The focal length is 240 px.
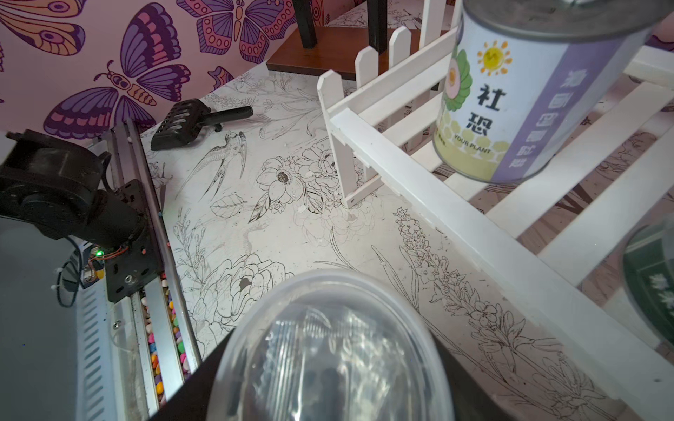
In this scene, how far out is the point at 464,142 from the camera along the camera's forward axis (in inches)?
5.64

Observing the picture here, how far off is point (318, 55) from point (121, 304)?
0.52 meters

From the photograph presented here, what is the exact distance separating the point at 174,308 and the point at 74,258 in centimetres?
20.7

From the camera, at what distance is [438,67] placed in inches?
8.51

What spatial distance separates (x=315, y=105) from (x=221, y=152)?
0.622 feet

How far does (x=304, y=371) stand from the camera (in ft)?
0.24

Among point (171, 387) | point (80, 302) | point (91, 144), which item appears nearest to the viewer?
point (171, 387)

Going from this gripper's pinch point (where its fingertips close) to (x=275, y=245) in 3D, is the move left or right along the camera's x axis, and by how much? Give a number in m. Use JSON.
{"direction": "left", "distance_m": 0.074}

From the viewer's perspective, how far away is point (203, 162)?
42.3 centimetres

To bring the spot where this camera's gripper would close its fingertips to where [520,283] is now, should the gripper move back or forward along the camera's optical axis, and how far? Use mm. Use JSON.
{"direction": "forward", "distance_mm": 18}

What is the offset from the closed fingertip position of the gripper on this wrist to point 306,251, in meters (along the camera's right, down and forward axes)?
(-0.031, 0.002, 0.204)

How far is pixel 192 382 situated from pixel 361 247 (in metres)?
0.24

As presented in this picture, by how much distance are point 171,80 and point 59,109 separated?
0.21 m

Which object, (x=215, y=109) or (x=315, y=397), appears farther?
(x=215, y=109)

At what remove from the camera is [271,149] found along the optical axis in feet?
1.33

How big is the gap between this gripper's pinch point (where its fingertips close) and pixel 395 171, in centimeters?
10.6

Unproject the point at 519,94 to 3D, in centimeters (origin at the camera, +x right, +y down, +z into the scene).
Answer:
(8.5, -4.7, 10.7)

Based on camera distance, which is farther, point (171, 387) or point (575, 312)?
point (171, 387)

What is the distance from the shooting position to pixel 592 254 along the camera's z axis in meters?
0.12

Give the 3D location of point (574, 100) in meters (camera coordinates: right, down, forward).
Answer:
(0.108, -0.044, 0.105)

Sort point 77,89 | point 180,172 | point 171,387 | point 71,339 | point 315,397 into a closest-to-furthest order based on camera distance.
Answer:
point 315,397 < point 171,387 < point 71,339 < point 180,172 < point 77,89

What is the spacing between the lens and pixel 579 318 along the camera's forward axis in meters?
0.10

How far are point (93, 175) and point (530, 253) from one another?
41.8 centimetres

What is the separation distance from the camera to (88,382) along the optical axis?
0.27 meters

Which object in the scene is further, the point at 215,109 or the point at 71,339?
the point at 215,109

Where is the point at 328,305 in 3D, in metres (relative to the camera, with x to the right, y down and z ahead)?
(-0.001, 0.031, 0.080)

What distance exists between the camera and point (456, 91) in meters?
0.13
